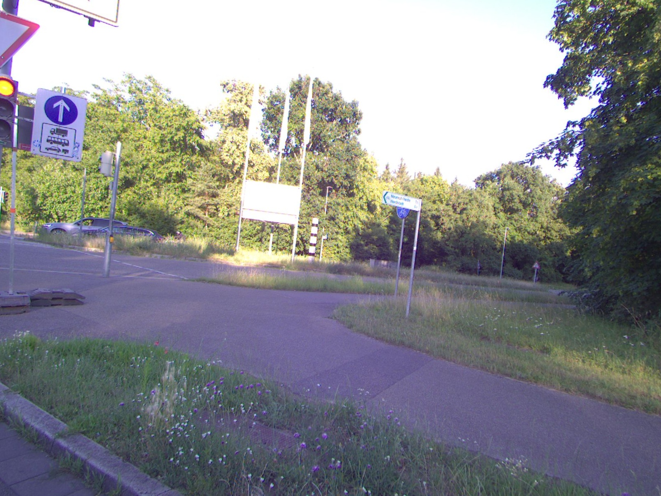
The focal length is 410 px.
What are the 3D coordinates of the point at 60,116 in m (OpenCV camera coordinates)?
(-3.87, -1.82, 6.05)

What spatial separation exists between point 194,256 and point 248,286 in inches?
364

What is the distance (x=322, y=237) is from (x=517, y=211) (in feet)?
151

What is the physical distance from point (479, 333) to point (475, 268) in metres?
58.1

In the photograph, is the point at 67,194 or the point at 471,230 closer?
the point at 67,194

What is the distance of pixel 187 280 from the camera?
1311cm

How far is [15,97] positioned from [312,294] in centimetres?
856

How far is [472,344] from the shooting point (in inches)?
273

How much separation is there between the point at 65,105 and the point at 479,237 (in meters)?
63.1

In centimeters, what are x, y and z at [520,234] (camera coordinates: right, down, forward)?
(3328, -230, 7038)

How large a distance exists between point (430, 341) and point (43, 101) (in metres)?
6.78

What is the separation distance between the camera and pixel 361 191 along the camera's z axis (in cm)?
5499

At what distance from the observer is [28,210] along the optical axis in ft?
133

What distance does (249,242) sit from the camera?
45.6 meters

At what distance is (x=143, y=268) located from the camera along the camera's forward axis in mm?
14917

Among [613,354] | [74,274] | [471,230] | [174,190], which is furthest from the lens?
[471,230]

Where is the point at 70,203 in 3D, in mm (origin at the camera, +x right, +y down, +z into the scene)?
(-23903, -3950, 38603)

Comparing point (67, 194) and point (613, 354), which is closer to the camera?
point (613, 354)

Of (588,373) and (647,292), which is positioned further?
(647,292)

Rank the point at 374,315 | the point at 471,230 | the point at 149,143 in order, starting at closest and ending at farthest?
the point at 374,315
the point at 149,143
the point at 471,230

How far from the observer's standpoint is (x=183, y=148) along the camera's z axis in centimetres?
4975

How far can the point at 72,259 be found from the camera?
14.9 meters

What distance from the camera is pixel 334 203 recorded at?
1890 inches
